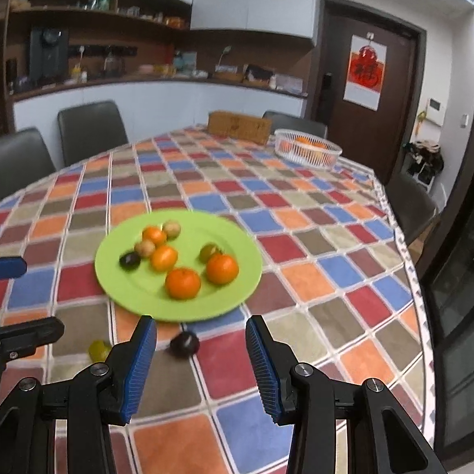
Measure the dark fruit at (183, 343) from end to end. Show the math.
True size ≈ 2.4 cm
Edges: (177, 334), (191, 355)
Size in the image = √((191 - 177)² + (355 - 334)²) = 25 px
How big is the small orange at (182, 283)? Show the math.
True size ≈ 4.0 cm
Edges: (165, 283), (201, 283)
Size in the image = 201 - 165 = 36 px
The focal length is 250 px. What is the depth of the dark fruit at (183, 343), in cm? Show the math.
Depth = focal length · true size / size in the image = 250 · 2.4 / 25 = 24.0 cm
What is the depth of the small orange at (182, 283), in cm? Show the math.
Depth = focal length · true size / size in the image = 250 · 4.0 / 36 = 27.8 cm
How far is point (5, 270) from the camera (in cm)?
15.0
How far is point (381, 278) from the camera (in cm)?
34.9
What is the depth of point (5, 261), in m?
0.149
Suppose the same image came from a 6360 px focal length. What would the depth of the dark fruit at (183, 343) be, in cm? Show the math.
Depth = focal length · true size / size in the image = 6360 · 2.4 / 25 = 610.6 cm
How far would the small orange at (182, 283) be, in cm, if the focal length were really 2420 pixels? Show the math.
Depth = focal length · true size / size in the image = 2420 · 4.0 / 36 = 268.9 cm
